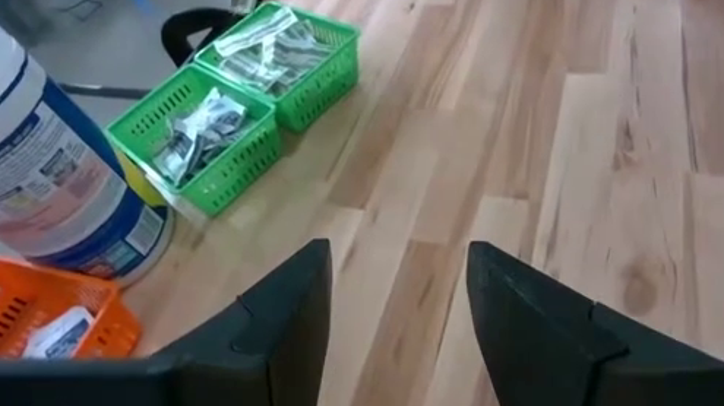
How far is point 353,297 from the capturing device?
341 millimetres

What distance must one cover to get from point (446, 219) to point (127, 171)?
255mm

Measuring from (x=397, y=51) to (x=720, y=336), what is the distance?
0.37m

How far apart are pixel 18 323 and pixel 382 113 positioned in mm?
366

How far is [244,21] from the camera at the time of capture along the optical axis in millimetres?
508

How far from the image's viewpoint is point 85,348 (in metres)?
0.32

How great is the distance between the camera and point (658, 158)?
34.0cm

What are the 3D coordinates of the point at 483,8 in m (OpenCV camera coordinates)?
(0.131, -0.212, 0.504)

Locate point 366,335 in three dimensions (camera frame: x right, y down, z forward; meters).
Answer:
(0.003, 0.089, 0.321)

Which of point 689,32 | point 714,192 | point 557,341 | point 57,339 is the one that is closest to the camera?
point 557,341

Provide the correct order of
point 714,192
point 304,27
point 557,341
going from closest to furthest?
point 557,341
point 714,192
point 304,27

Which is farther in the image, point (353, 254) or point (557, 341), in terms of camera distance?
point (353, 254)

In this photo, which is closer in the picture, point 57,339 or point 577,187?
point 577,187

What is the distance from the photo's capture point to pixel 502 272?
0.289 feet

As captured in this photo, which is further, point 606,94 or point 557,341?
point 606,94

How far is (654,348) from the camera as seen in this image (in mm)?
62

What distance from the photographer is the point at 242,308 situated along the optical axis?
0.07 m

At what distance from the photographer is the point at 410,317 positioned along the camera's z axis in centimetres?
32.0

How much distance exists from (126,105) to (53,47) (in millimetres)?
1122

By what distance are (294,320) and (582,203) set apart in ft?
1.03

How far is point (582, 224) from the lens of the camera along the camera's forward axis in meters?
0.33

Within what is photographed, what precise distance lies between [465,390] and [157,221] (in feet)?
0.92

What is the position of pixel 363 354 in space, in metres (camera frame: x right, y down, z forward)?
(0.001, 0.099, 0.314)
